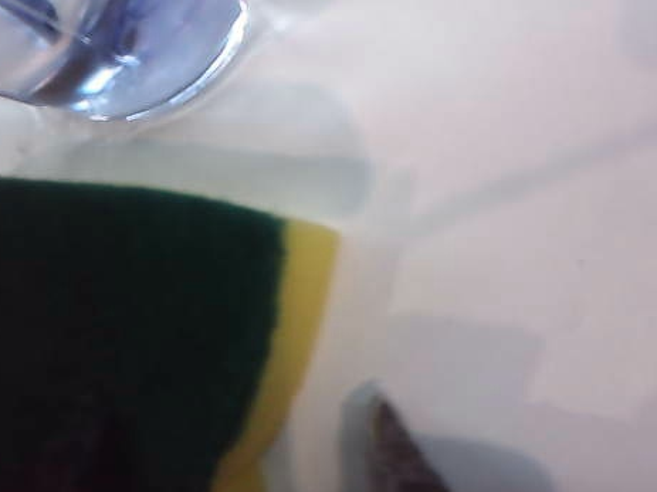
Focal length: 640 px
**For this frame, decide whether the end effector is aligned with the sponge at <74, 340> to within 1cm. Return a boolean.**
False

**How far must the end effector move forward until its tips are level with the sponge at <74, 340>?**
The along-axis distance from the fingertips to the sponge at <74, 340> works out to 0.9cm.

